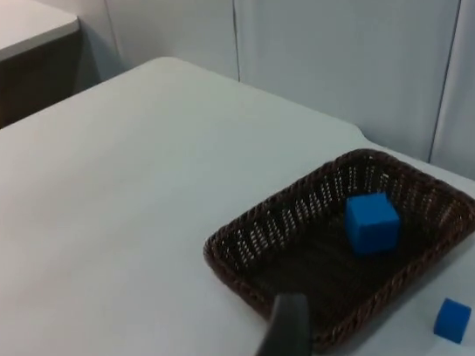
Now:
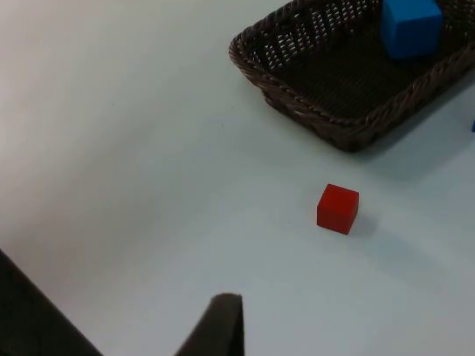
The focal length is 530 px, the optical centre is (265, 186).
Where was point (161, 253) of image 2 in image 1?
out of view
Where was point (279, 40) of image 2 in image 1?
[252, 236]
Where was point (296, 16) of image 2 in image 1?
[268, 213]
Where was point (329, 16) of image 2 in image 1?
[298, 210]
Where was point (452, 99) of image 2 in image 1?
[414, 297]
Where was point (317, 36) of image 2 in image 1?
[287, 229]
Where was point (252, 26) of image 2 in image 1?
[226, 226]
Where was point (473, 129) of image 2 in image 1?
[435, 331]
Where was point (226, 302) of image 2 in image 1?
on the gripper
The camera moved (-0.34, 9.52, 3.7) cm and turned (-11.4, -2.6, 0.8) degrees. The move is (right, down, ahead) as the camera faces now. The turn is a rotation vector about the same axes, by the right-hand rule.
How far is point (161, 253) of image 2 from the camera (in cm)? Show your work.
Same point in image 1: out of view, so can't triangulate
Depth by eye ≈ 46.9 cm
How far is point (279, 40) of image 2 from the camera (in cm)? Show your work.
Same point in image 1: (252, 236)
Lens distortion: small
Without the rotation = (252, 236) rotated by (11.4, 2.6, -0.8) degrees = (276, 130)
Shift in y = 130 - 40 = 90 px
Pixels from centre = 130 - 186 = -56 px
Depth = (focal length * move down - pixels from centre * move ahead) / shift = (530 * 9.52 - (-56) * 3.7) / 90 = (5045.6 - (-207.2)) / 90 = 5252.8 / 90 = 58.4 cm
